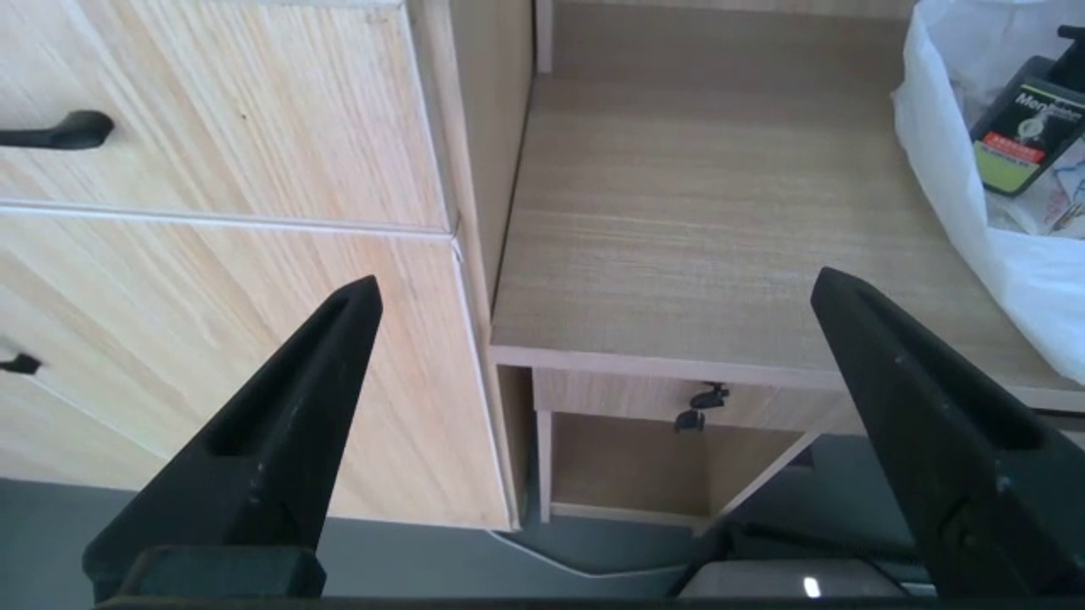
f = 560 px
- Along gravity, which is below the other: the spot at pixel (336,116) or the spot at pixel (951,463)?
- The spot at pixel (336,116).
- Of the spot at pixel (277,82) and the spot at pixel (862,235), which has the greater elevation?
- The spot at pixel (277,82).
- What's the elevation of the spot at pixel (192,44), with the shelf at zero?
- Approximately 21.9 centimeters.
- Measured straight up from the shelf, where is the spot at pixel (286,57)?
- Approximately 21.7 centimeters.
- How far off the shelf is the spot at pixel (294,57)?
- Approximately 21.8 centimeters.
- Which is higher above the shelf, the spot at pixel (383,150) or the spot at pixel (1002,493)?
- The spot at pixel (1002,493).
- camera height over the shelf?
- Approximately 34.9 centimeters.
